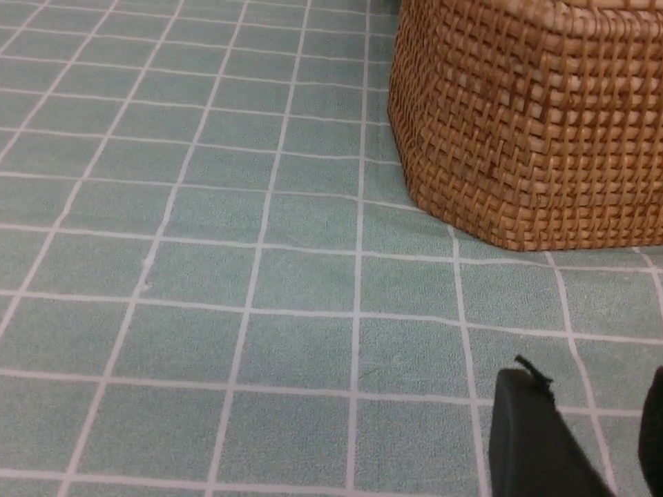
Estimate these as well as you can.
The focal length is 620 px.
Looking at the spot at (21, 396) and the spot at (503, 286), what sits nearer the lens is the spot at (21, 396).
The spot at (66, 115) lies at roughly 38.7 cm from the camera.
Measured from the camera, the spot at (547, 64) is 25.0 cm away.
The range from the camera to the spot at (252, 437) is 22.6 cm.
Between the spot at (547, 64) and the spot at (503, 286), the distance is 10.0 cm.
The spot at (65, 370) sits 24.5 cm from the camera.
Taking depth into account, the spot at (21, 396) and the spot at (65, 370) are 1.7 cm apart.
The segment joining the spot at (66, 115) and the spot at (68, 67) has a length of 6.4 cm.
